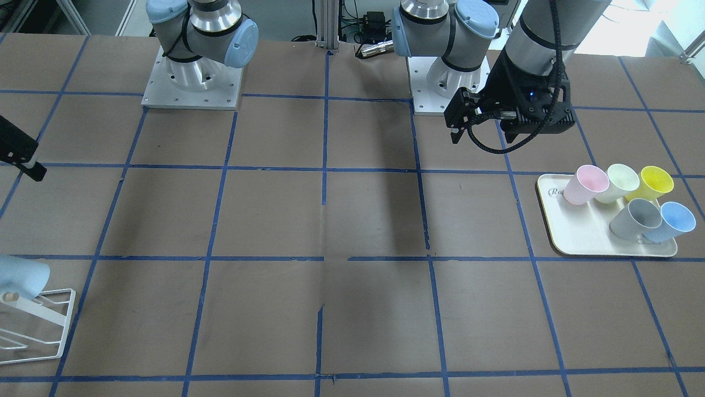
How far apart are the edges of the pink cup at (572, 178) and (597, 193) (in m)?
0.072
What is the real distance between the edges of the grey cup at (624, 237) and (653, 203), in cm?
9.8
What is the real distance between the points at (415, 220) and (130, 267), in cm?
64.1
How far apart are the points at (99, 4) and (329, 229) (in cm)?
271.4
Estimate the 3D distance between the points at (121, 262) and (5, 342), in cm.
22.5
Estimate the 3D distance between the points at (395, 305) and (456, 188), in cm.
33.9
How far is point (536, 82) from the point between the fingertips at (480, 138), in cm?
16.3
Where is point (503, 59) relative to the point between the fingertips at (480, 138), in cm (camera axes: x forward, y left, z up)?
-14.7, 2.0, 7.4
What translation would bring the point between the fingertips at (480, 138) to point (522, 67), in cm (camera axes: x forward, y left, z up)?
-17.0, 0.6, 5.5
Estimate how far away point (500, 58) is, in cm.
48.3
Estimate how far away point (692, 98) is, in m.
1.158
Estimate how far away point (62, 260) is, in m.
0.824
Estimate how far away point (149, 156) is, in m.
0.964
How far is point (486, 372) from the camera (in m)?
0.749
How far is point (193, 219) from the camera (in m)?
0.886
